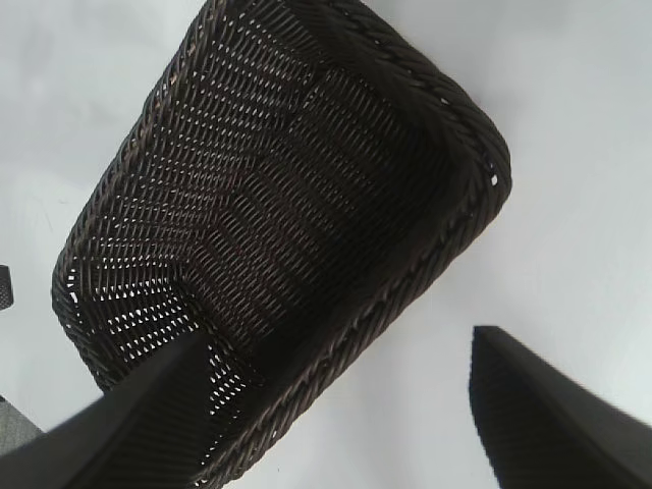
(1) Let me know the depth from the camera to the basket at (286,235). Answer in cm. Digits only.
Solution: 37.1
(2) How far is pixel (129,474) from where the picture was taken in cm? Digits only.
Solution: 7.7
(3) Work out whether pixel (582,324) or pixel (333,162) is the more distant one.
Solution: pixel (333,162)
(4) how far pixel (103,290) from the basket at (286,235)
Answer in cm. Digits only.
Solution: 12.8
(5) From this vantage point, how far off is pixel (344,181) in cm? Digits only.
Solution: 34.8
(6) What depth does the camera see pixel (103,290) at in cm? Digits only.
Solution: 35.3
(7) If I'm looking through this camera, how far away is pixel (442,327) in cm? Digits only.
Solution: 32.7
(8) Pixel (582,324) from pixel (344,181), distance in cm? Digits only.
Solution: 16.5
